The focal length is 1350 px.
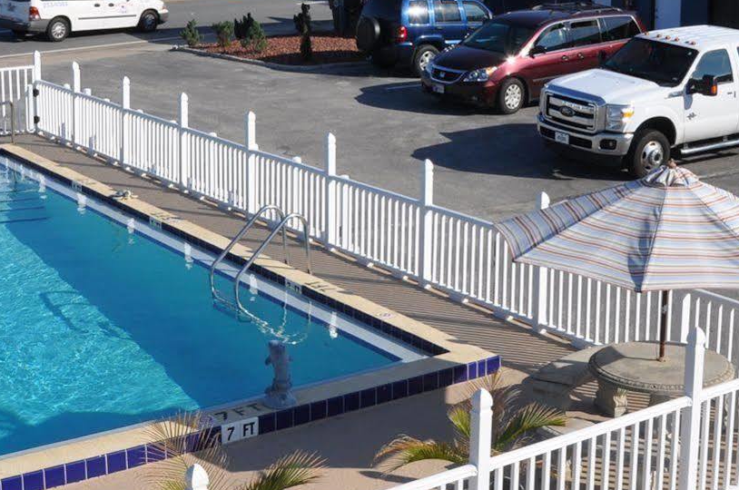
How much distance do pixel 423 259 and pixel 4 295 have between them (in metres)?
4.70

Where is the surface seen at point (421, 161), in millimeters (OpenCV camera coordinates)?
(800, -1283, 20524)

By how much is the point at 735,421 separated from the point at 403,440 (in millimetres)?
2349

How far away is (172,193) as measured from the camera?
17710 mm

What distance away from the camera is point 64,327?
45.7 feet

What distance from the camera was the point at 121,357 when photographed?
516 inches

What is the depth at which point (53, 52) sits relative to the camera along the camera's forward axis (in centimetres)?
3238

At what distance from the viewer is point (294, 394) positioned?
10.6 meters

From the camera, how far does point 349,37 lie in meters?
32.6

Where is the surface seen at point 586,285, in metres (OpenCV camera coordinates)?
(1.91, 0.35, 11.82)

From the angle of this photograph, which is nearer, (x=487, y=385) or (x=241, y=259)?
(x=487, y=385)

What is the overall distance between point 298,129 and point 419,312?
10.5 metres

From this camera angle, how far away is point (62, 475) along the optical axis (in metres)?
9.55

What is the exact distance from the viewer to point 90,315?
14264 millimetres

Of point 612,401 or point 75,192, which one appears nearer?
point 612,401

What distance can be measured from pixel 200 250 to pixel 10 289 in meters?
2.06

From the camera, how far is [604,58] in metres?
25.0

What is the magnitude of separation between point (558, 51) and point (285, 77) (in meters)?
6.31

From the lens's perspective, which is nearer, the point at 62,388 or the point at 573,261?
the point at 573,261

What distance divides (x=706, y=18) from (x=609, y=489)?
21.4 metres

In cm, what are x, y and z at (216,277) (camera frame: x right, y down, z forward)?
(-161, 33, 1455)

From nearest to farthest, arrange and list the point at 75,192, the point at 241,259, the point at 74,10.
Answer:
the point at 241,259, the point at 75,192, the point at 74,10

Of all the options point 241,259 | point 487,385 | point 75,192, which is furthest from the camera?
point 75,192
